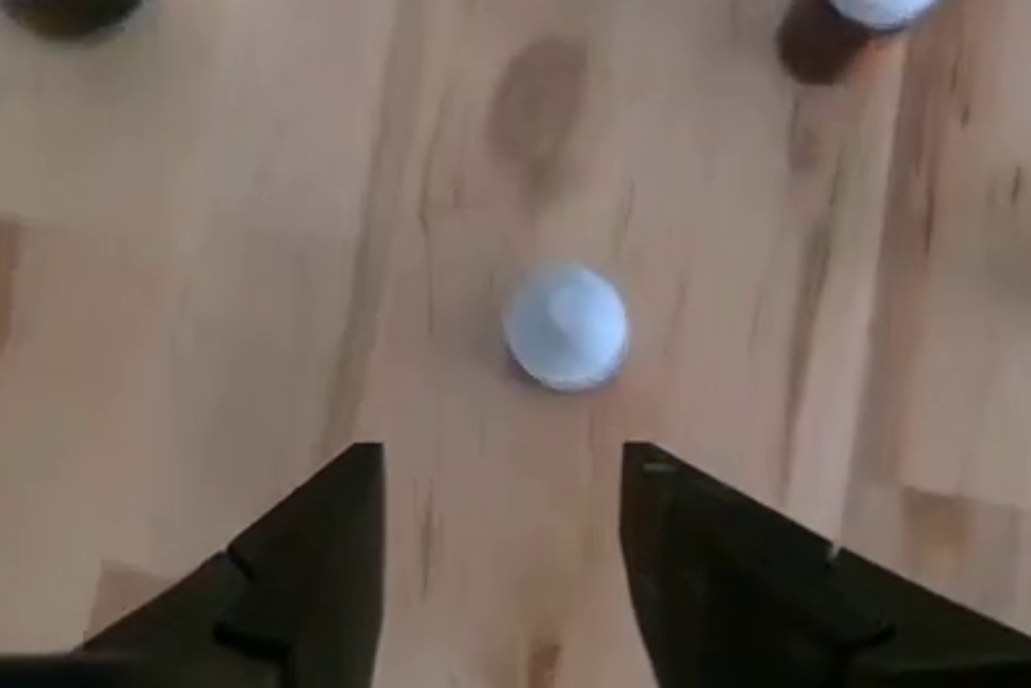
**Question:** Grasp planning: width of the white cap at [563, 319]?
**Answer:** 18 millimetres

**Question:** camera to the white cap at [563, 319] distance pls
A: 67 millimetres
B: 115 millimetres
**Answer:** B

